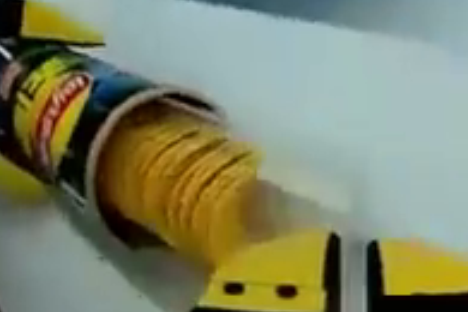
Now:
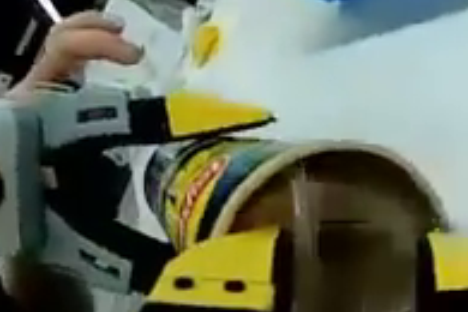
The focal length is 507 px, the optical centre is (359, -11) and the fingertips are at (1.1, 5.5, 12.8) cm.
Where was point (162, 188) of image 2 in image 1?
[9, 78]
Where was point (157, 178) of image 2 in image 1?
out of view
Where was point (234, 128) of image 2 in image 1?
[73, 42]
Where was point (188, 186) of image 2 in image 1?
[50, 91]
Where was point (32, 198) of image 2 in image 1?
out of view
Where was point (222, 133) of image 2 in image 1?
[62, 44]
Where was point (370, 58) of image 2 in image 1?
[192, 19]
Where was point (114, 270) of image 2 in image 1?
out of view
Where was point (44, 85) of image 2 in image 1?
out of view
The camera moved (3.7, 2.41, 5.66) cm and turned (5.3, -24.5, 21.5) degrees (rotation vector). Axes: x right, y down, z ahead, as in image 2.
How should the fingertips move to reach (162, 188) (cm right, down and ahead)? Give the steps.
In image 1: (9, 78)
Lens distortion: too large to triangulate
Depth: about 19.1 cm
Right of the camera: about -8.4 cm
Down from the camera: about 8.4 cm
From the fingertips = (right, down, depth) - fingertips = (-8.4, 8.4, 19.1) - (1.1, 5.5, 12.8) = (-9.5, 2.9, 6.3) cm
Between the fingers? no
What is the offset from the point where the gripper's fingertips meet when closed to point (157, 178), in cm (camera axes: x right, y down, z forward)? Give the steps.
In image 1: out of view, so can't triangulate
Depth: about 21.2 cm
Right of the camera: about -9.5 cm
Down from the camera: about 8.9 cm
From the fingertips = (right, down, depth) - fingertips = (-9.5, 8.9, 21.2) - (1.1, 5.5, 12.8) = (-10.6, 3.4, 8.4) cm
Between the fingers? no
